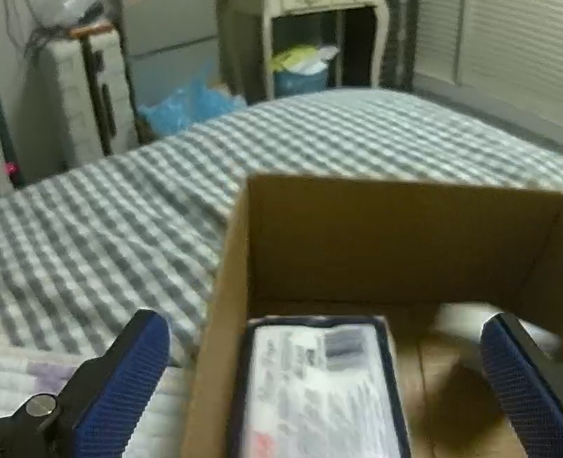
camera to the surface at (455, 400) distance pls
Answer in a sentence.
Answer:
The distance from the camera to the surface at (455, 400) is 0.249 metres.
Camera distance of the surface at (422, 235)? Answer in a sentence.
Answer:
The range from the camera to the surface at (422, 235) is 0.266 metres.
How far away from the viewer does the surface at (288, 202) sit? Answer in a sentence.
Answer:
The range from the camera to the surface at (288, 202) is 0.255 metres.
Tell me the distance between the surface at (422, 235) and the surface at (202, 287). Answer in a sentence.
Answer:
The distance of the surface at (422, 235) from the surface at (202, 287) is about 0.163 metres.
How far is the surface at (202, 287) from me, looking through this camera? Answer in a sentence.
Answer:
From the lens, the surface at (202, 287) is about 0.320 metres away.
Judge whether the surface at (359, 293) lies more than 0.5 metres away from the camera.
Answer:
no
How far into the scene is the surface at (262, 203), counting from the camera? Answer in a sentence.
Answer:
From the look of it, the surface at (262, 203) is 0.256 metres from the camera.
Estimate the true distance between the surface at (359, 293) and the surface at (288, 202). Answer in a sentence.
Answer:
The surface at (359, 293) and the surface at (288, 202) are 0.090 metres apart.
